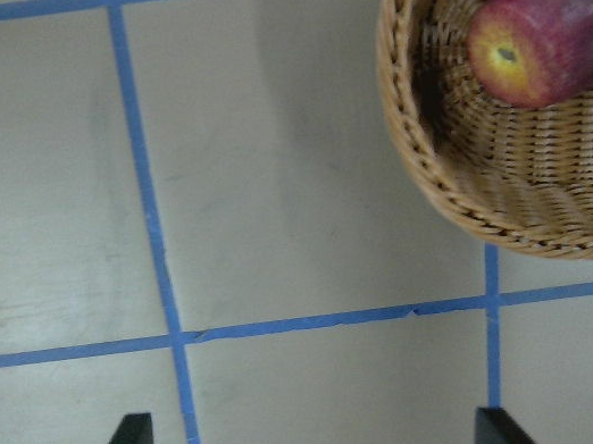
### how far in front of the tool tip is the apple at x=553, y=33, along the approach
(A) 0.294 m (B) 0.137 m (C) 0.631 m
B

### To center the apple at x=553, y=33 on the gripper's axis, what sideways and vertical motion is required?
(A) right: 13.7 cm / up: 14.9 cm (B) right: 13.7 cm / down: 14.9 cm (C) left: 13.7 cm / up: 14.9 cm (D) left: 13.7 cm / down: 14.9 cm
A

